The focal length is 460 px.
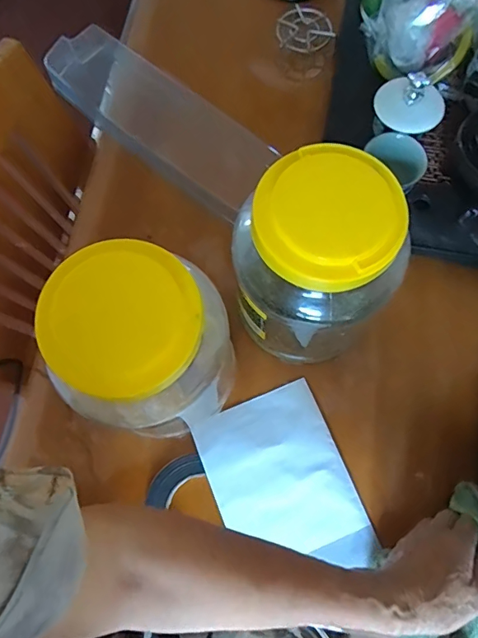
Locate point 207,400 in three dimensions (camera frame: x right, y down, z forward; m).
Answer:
(-0.035, 0.089, 0.505)

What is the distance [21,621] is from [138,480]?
0.286 meters

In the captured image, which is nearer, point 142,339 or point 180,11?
point 142,339

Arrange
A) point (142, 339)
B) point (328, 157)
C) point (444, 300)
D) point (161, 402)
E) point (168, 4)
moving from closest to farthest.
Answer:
point (142, 339) < point (328, 157) < point (161, 402) < point (444, 300) < point (168, 4)

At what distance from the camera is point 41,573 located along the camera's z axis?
222mm

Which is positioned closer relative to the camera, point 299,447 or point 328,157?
point 328,157

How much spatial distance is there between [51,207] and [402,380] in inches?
20.00

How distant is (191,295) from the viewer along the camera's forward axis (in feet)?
1.112

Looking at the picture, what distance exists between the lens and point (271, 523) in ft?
1.567

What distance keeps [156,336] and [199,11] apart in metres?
0.642

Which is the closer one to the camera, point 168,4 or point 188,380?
point 188,380

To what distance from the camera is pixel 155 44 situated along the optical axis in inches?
28.10

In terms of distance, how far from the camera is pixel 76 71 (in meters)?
0.682

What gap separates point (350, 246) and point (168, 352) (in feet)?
0.510

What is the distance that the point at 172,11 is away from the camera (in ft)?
2.388

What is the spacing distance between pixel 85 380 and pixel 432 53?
1.773ft

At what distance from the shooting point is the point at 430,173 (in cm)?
57.5

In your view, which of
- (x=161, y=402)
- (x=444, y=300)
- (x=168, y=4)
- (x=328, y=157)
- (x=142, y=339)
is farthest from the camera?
(x=168, y=4)

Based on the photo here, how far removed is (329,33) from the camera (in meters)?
0.656

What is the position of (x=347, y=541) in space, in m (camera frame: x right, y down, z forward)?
(0.112, 0.231, 0.477)

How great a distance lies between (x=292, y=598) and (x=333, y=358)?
270mm

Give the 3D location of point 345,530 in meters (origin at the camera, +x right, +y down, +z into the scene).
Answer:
(0.111, 0.219, 0.478)

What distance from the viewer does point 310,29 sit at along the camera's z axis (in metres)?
0.656
